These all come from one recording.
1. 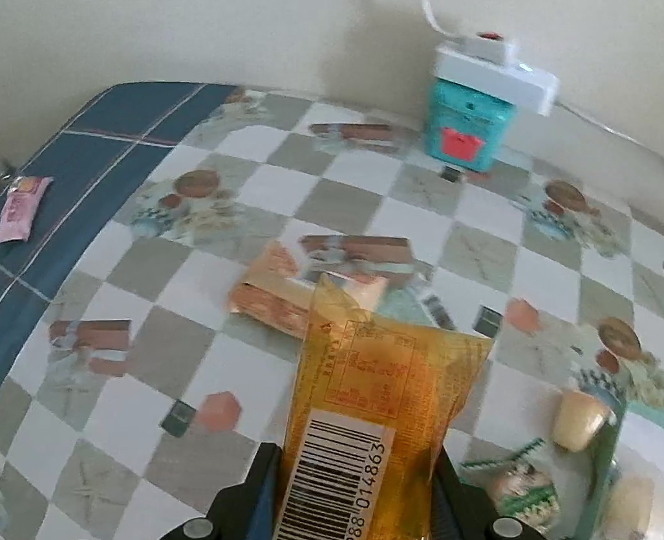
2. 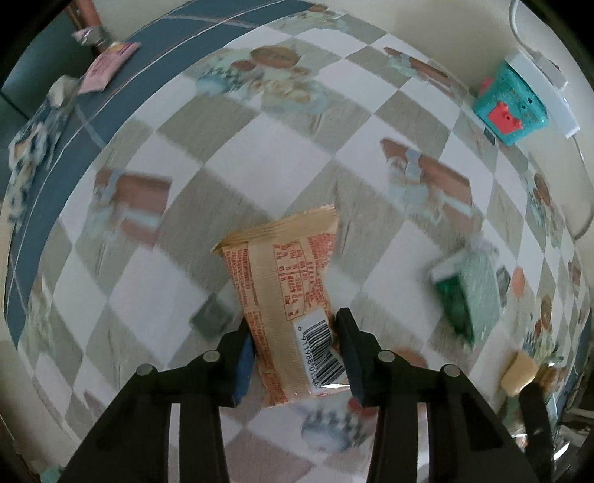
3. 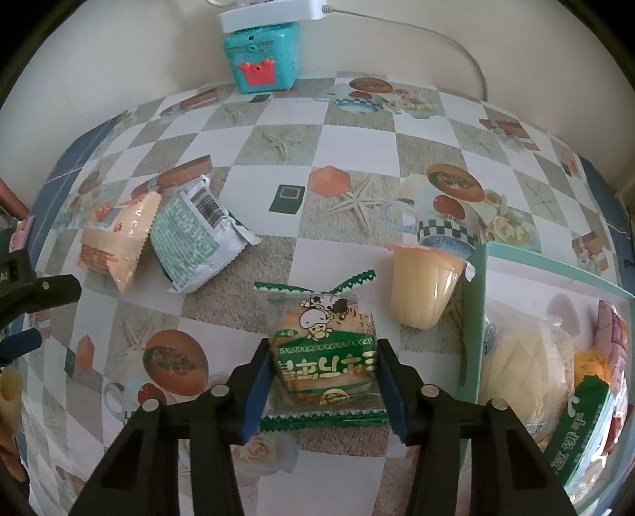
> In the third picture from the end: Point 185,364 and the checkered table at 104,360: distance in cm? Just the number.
7.5
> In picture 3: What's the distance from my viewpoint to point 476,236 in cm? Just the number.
14.8
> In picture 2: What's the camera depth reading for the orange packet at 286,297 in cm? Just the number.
9.7
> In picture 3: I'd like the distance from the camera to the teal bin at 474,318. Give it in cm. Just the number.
10.8
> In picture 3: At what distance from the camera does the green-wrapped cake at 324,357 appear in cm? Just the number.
10.2
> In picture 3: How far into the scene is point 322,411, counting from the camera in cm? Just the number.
10.3
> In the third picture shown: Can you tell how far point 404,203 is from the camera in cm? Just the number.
15.8
